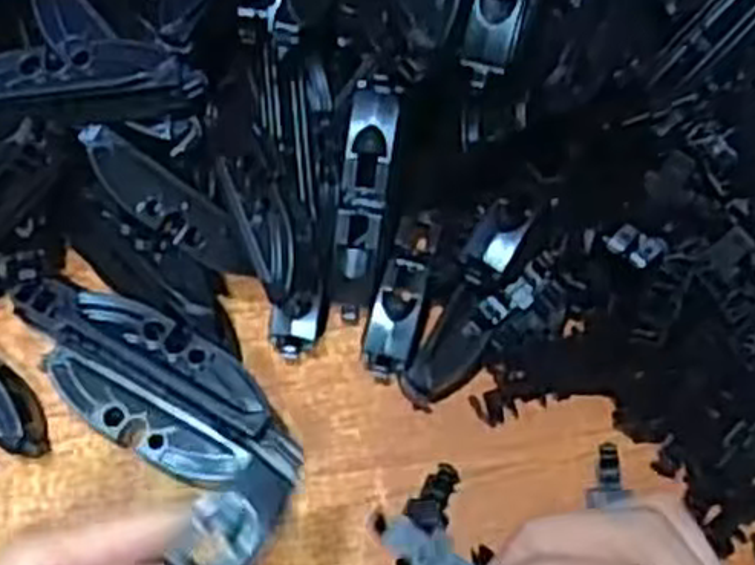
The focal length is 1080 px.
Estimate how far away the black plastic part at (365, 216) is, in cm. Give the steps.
Edges: (376, 83), (349, 321)
True size: about 8.0 cm
Size in pixels = sqrt((376 - 349)^2 + (321 - 83)^2) = 240 px
Depth = focal length * true size / size in pixels = 1080 * 8.0 / 240 = 36.0 cm
